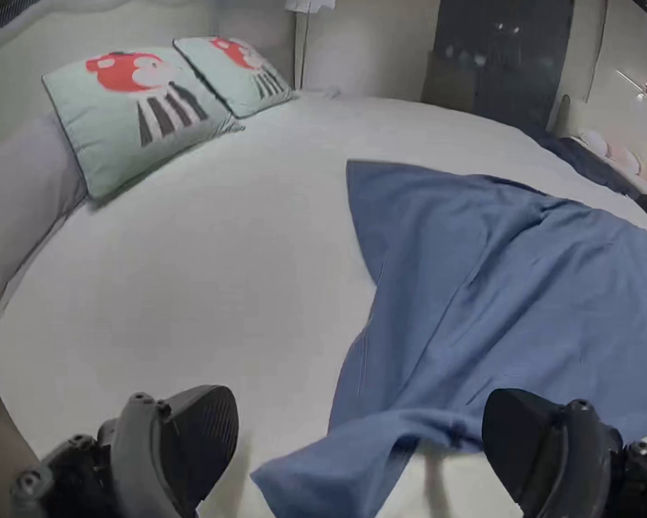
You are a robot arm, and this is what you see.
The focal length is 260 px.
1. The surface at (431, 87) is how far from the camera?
145.7 cm
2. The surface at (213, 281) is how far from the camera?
22.4 cm
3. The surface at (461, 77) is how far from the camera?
135.9 cm
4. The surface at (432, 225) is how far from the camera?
27.3 cm
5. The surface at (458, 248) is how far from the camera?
24.2 cm
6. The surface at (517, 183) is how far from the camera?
35.9 cm
